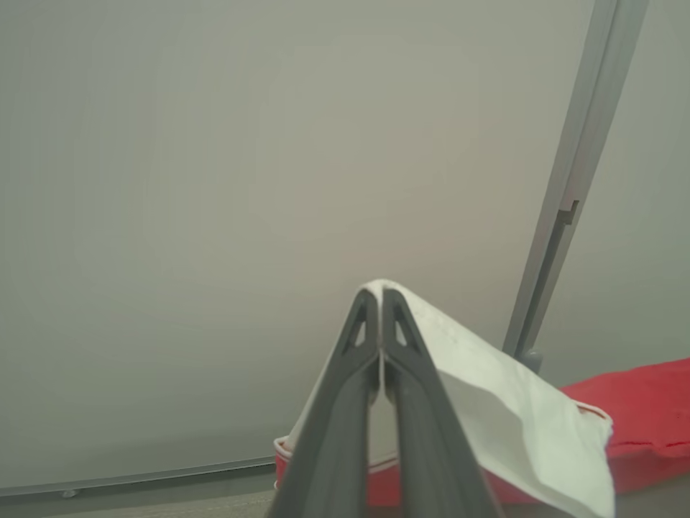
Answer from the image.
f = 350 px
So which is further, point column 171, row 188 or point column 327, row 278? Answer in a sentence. That would be point column 327, row 278.
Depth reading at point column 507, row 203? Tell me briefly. Depth: 43.4 cm.
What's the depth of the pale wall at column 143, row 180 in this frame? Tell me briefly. Somewhere near 37.0 cm.
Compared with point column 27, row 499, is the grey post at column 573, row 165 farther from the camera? no
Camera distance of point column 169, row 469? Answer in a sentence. The camera is 53.9 cm from point column 169, row 469.
